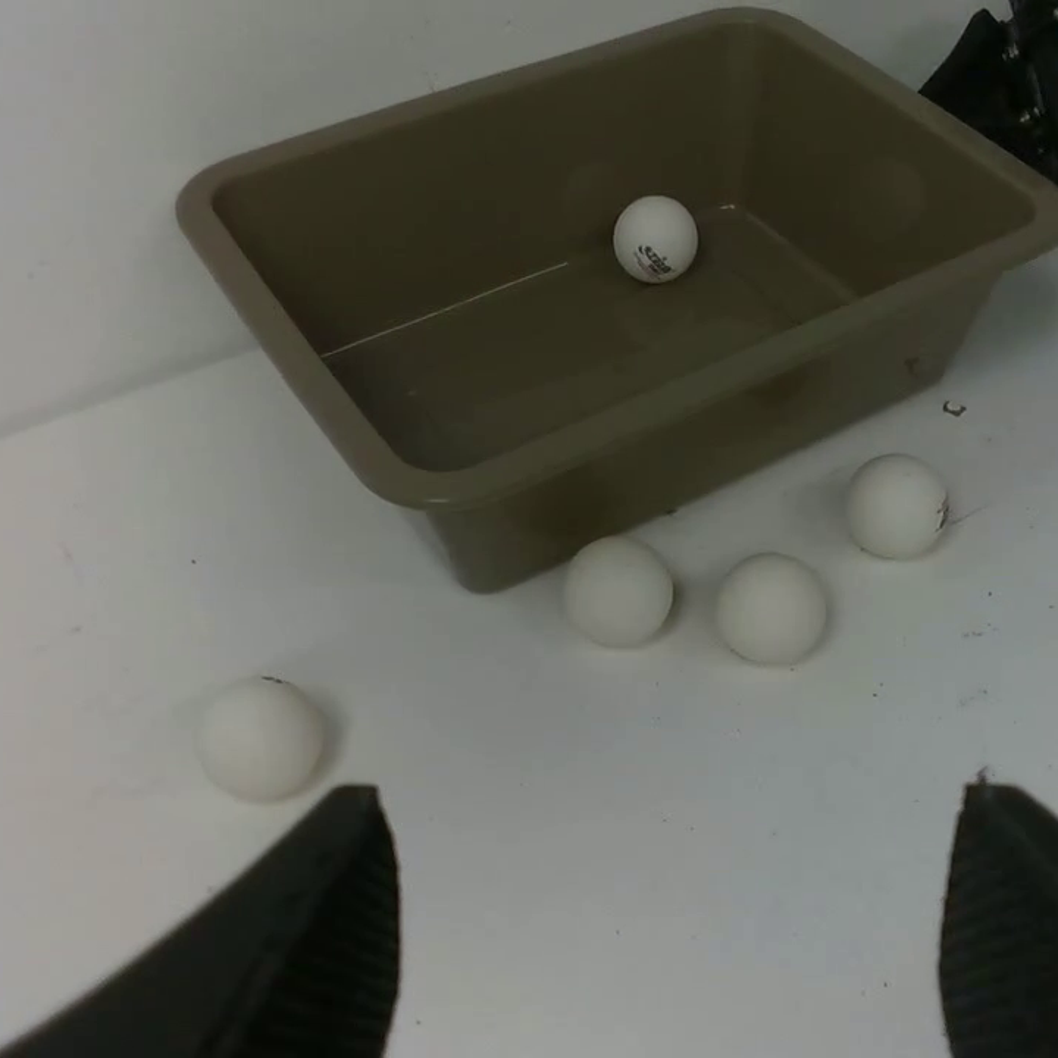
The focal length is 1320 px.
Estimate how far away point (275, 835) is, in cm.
44.1
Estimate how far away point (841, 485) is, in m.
0.57
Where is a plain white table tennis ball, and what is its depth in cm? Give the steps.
Pixel: (654, 237)
Edge pixels: (636, 200), (675, 278)
Span in the image = √((675 - 636)² + (278 - 200)²) = 87 px
Physical span ≈ 4.0 cm
Distance from the camera = focal length · physical span / span in the image = 1320 · 4.0 / 87 = 60.7 cm
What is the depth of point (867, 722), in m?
0.48
